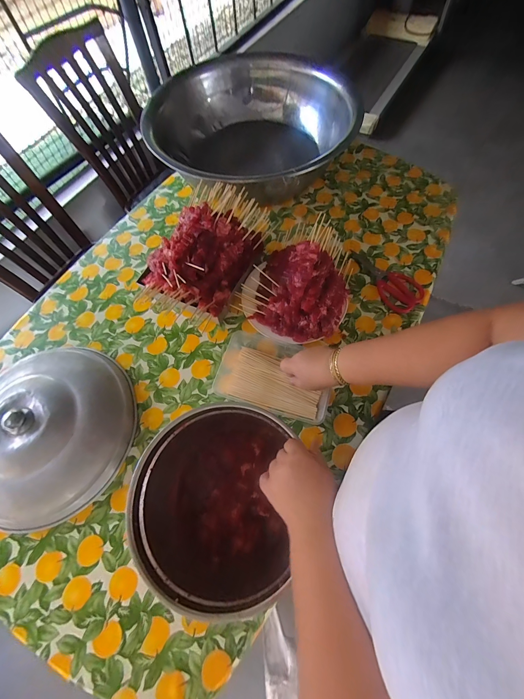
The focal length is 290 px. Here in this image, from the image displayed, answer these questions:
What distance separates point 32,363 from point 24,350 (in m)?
0.108

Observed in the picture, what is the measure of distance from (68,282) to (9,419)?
0.404 metres

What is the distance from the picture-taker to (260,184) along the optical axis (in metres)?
0.681

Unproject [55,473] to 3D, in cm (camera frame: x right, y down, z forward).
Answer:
(-37.2, 22.3, 51.9)

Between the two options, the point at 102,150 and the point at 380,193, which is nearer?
the point at 380,193

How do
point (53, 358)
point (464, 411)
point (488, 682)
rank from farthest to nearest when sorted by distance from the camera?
1. point (53, 358)
2. point (464, 411)
3. point (488, 682)

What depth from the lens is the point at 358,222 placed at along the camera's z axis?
825 millimetres

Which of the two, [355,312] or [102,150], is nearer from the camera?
[355,312]

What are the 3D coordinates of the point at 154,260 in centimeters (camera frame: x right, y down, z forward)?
(-25.5, -21.0, 68.2)

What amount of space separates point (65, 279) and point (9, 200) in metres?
0.495

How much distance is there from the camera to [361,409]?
606 mm

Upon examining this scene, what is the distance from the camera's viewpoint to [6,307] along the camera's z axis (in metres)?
1.147

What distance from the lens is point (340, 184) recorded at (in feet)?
2.942

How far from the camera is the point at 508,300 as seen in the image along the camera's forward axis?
5.243 feet

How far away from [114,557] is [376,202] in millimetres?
1070

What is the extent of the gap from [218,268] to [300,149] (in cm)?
64.7

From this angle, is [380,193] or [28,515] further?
[380,193]

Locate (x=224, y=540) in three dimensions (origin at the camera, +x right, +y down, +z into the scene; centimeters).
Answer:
(-6.4, 32.0, 48.2)

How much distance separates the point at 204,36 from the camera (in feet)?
5.490

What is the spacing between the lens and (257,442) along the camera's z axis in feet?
1.761

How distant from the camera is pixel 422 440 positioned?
0.212 m

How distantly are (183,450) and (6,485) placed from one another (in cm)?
32.1

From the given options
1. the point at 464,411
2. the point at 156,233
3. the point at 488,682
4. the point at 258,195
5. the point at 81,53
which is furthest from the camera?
the point at 81,53
